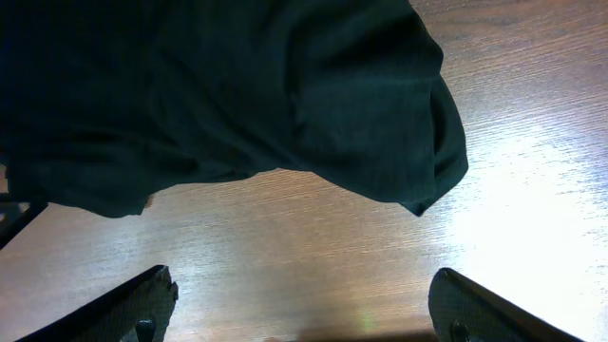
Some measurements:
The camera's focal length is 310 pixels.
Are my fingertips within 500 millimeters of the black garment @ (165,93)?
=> Yes
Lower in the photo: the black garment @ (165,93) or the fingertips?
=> The fingertips
